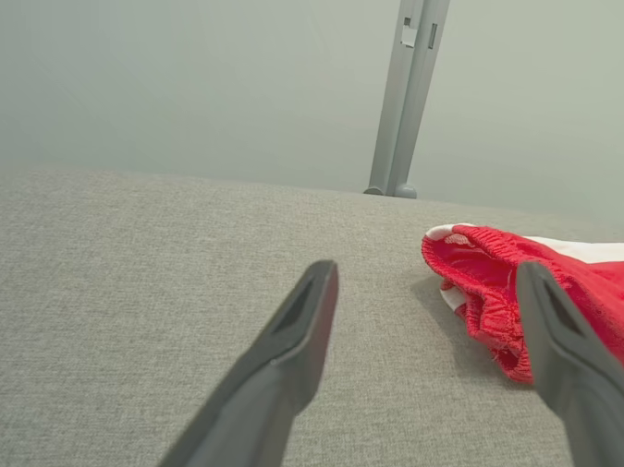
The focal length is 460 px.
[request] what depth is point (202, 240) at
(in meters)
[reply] about 0.335 m
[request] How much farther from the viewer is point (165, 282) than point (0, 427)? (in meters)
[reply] about 0.083 m
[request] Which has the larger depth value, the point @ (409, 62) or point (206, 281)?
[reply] the point @ (409, 62)
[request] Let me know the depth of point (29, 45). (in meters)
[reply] about 0.665 m
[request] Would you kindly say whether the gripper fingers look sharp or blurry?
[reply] The gripper fingers look blurry and out of focus.
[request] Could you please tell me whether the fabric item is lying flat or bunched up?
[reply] Bunched up
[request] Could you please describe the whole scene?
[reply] A red and white piece of fabric lies on a grey textured surface at the right side of the view, with the grey gripper fingers reaching in from the bottom. Behind the surface is a plain pale grey-green background with a slotted metal post standing against it.
